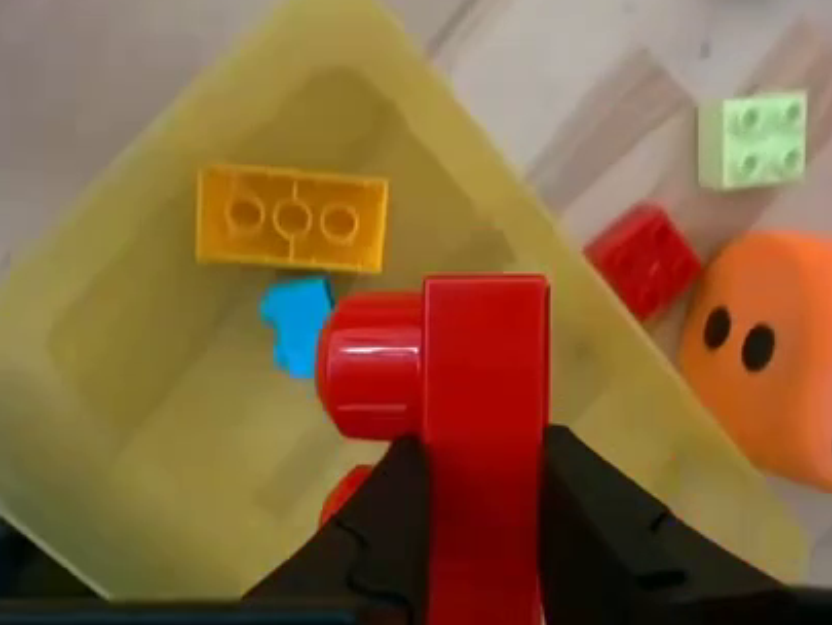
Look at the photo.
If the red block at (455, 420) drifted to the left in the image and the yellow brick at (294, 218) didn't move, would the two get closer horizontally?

yes

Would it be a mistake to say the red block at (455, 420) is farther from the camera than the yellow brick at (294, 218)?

yes

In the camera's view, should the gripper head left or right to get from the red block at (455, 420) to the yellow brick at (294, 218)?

left

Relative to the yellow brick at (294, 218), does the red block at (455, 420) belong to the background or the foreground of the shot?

the foreground

